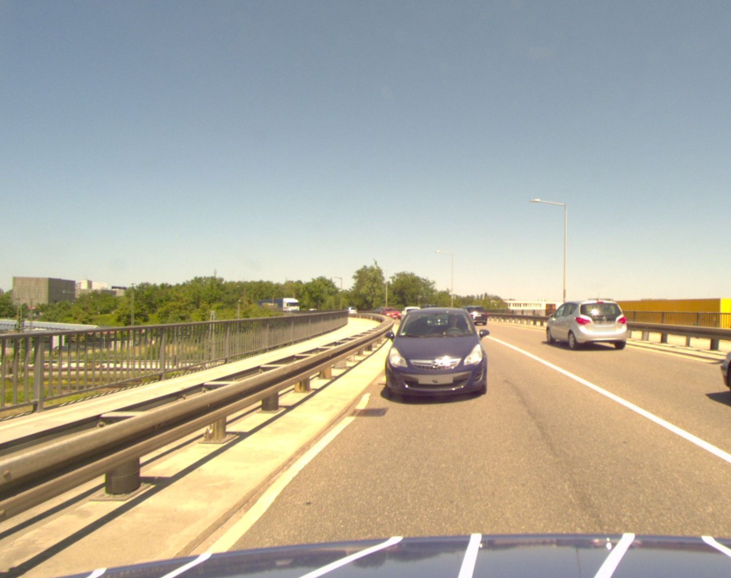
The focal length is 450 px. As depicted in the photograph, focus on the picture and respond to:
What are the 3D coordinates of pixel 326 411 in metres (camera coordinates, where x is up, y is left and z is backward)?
(-1.85, 0.52, -7.11)

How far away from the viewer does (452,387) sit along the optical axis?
6636mm

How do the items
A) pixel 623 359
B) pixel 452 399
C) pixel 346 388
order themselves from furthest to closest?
pixel 623 359 > pixel 346 388 > pixel 452 399

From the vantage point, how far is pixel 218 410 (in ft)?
14.8

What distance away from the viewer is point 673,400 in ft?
20.5

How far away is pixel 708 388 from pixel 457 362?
4738 millimetres

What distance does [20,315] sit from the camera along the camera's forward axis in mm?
64549

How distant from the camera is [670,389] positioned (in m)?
6.95

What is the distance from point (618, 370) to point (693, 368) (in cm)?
175

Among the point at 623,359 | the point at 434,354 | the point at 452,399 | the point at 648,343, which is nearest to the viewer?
the point at 452,399

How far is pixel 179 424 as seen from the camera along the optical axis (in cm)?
401

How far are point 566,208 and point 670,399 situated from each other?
85.8ft

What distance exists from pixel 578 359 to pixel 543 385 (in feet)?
13.0

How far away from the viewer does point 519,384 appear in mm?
8633

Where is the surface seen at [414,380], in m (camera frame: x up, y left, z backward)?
(-1.37, -0.77, -6.73)

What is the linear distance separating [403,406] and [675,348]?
10.3 meters

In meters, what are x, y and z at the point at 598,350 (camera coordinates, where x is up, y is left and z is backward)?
(-2.03, -7.74, -13.60)

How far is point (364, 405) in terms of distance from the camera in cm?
764

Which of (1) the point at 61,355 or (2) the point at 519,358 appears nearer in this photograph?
(1) the point at 61,355

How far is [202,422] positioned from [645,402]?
6.12 m

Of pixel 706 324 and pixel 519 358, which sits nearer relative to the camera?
pixel 519 358

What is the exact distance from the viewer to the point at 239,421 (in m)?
4.96

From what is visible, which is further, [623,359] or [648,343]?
[648,343]
